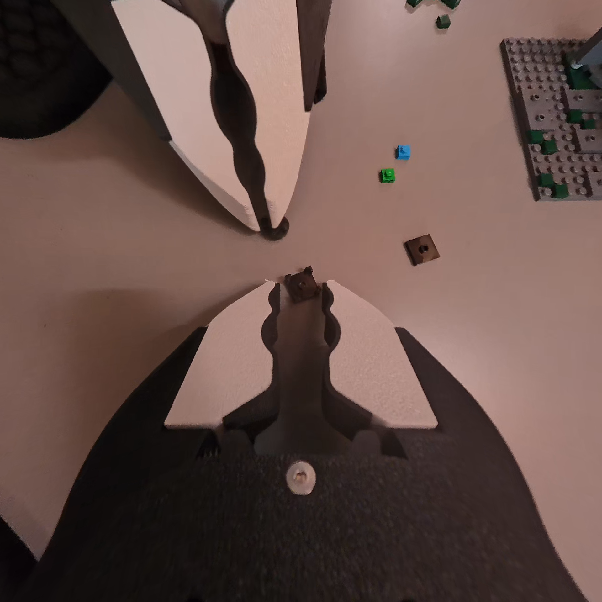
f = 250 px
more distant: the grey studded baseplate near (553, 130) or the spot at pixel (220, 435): the grey studded baseplate near (553, 130)
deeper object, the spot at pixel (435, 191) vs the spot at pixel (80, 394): the spot at pixel (435, 191)
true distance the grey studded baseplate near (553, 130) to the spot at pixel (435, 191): 0.097 meters
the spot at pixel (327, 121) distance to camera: 0.169 meters
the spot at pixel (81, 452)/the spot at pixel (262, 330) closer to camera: the spot at pixel (262, 330)
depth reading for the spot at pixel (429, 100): 0.177 meters
